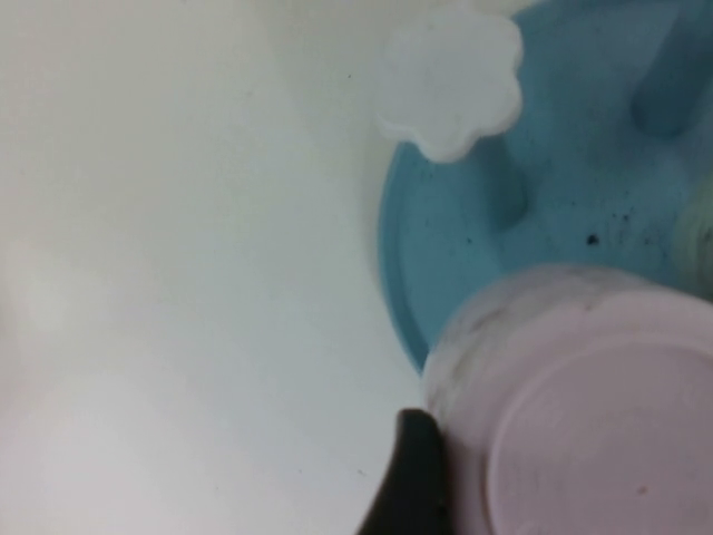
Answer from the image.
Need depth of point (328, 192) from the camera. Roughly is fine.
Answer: 30 cm.
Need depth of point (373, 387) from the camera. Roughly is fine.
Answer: 29 cm.
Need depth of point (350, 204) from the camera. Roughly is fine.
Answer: 30 cm.
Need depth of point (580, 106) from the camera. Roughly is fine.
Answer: 27 cm.
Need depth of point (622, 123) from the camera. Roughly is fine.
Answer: 26 cm.
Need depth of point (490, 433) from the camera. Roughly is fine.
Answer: 11 cm.
